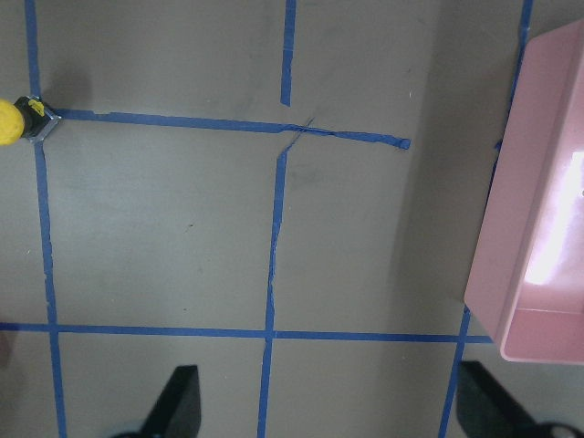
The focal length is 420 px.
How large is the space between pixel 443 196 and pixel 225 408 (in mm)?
364

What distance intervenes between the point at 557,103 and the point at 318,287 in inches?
11.61

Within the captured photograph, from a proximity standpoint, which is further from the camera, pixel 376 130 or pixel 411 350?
pixel 411 350

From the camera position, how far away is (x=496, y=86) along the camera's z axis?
44.0 centimetres

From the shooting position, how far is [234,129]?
1.418 feet

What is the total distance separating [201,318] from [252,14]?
1.073 feet

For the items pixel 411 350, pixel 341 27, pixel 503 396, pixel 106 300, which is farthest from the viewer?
pixel 411 350

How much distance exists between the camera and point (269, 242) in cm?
46.8

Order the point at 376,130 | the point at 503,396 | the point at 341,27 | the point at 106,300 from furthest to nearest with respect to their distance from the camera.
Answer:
the point at 106,300
the point at 376,130
the point at 341,27
the point at 503,396

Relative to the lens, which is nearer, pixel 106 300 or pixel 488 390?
pixel 488 390

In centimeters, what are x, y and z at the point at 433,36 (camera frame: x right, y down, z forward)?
(14.0, -18.3, 42.2)

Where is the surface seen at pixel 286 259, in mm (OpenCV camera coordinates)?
(-7, 44, 476)

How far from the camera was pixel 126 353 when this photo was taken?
49.3cm

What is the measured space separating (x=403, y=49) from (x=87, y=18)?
1.000 feet

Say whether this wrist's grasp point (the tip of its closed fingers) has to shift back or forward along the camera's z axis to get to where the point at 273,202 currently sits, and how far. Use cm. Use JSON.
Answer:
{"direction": "forward", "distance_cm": 29.6}

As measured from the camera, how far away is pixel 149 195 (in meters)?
0.444

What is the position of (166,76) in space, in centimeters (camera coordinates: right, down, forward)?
(-12.3, -14.1, 41.3)

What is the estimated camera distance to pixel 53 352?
0.486m

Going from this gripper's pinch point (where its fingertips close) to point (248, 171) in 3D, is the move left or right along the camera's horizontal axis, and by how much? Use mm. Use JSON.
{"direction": "left", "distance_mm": 59}

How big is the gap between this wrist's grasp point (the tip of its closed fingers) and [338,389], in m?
0.401

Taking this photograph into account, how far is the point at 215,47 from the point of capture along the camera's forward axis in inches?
16.12

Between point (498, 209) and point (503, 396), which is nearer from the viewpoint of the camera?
point (503, 396)

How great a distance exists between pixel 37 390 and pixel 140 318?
0.515ft

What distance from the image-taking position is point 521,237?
1.304ft

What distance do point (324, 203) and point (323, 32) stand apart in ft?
0.562

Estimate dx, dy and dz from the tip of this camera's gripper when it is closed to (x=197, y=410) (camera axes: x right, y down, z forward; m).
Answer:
(-0.045, 0.006, -0.017)

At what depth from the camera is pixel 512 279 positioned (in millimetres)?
405
